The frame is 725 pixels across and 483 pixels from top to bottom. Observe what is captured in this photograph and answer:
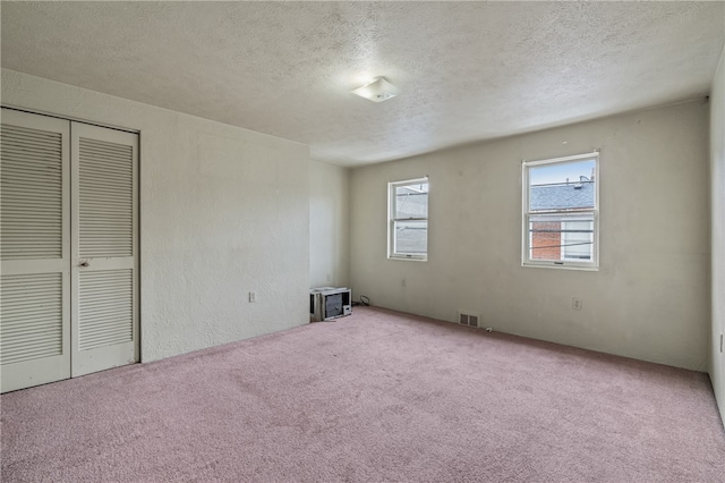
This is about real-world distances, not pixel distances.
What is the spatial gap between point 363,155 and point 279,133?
1.49m

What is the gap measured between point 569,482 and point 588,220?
9.24 ft

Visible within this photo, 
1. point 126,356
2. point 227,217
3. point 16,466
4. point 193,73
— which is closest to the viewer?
point 16,466

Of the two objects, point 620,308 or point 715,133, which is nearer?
point 715,133

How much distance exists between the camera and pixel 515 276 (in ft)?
13.7

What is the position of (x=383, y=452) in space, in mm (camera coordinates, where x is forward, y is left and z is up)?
(1878, -114, -1147)

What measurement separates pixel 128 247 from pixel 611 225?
4.66 metres

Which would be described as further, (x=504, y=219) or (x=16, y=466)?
(x=504, y=219)

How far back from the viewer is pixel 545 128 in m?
3.86

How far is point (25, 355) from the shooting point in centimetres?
265

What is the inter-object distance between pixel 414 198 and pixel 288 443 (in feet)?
13.3

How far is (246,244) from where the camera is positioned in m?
4.00

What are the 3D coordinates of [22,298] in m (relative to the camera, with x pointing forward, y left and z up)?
(2.63, 2.59, -0.44)

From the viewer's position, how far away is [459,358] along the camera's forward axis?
3336 millimetres

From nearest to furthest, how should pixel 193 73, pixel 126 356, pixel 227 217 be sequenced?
pixel 193 73
pixel 126 356
pixel 227 217

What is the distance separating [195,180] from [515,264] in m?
3.73

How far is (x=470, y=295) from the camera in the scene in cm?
460

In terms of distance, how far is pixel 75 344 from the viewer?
2.86 metres

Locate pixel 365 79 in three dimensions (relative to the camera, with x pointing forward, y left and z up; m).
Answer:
(2.68, -0.02, 1.25)

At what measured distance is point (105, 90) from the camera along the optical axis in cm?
290

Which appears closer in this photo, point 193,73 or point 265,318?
point 193,73

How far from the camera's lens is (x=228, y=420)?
2.21m

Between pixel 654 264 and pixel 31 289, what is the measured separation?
5338 mm
